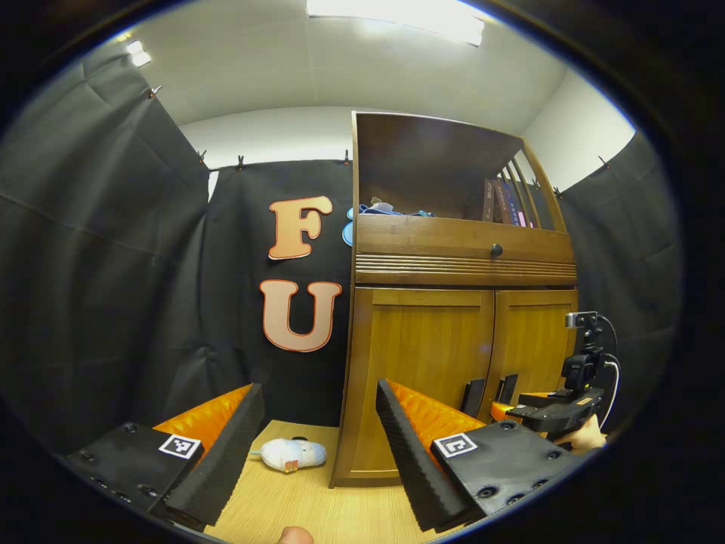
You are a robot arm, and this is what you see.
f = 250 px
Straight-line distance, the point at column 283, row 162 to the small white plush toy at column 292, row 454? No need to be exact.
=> About 1405 millimetres
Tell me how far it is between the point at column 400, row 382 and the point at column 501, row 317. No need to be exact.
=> About 240 millimetres
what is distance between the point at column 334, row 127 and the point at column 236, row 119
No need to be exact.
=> About 1061 millimetres
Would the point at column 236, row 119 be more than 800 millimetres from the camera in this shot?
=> Yep
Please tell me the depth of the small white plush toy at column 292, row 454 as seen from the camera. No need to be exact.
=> About 456 millimetres
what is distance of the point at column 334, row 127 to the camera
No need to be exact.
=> About 1786 millimetres
